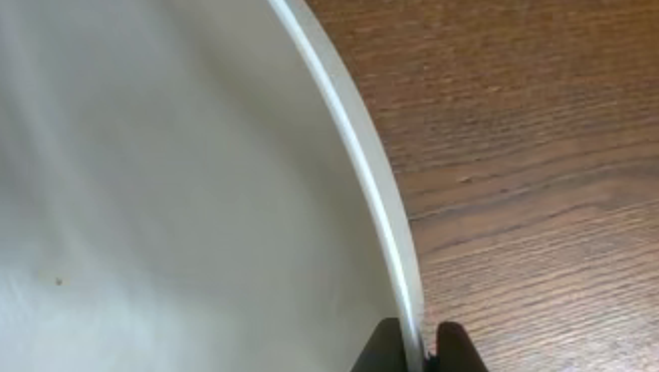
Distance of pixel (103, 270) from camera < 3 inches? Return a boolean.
False
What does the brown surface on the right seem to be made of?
It seems to be made of wood.
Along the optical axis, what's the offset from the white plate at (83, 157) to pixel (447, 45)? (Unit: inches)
3.4
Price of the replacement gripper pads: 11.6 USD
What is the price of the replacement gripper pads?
The replacement gripper pads cost 11.6 USD.
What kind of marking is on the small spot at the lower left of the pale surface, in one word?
Speck
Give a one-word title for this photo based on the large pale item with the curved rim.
Dish
